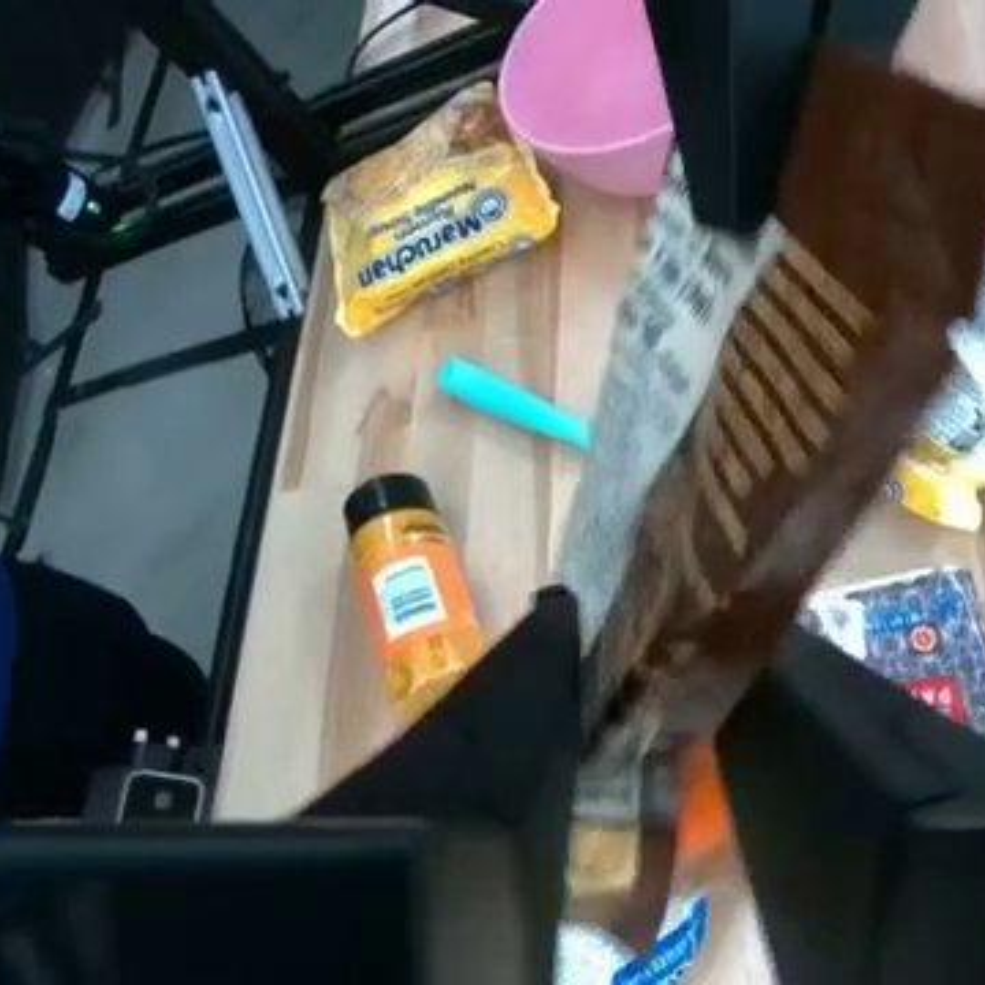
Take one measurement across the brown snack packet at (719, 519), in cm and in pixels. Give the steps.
Physical span: about 7.7 cm
Opposite edges: (606, 826), (886, 66)
Span in pixels = sqrt((886 - 606)^2 + (826 - 66)^2) = 810 px
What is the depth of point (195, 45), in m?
0.52
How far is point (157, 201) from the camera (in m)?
0.70
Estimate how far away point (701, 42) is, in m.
0.09
